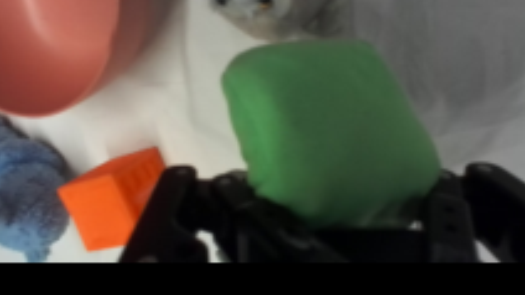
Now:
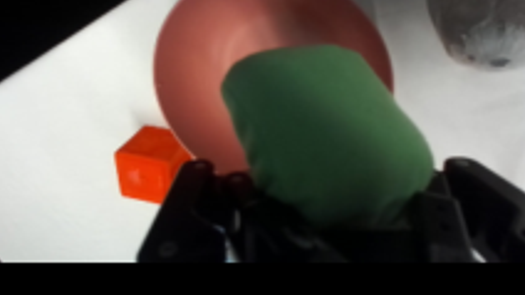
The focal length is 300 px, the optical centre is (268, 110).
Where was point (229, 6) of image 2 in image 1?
out of view
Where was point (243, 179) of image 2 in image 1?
on the gripper
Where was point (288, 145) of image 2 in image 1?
moved
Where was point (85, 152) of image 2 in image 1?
out of view
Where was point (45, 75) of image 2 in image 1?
out of view
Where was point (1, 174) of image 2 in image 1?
out of view
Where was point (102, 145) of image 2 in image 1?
out of view
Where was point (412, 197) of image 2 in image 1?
on the gripper
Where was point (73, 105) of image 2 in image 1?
out of view
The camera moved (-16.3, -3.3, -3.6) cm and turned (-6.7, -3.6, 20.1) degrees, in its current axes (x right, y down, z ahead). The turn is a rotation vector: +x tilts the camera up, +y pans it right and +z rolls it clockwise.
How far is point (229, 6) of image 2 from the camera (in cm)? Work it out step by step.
In image 1: out of view, so can't triangulate
Depth ≈ 23.8 cm
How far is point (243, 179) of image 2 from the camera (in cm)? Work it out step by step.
In image 1: it moves with the camera, so can't triangulate
Depth ≈ 11.1 cm
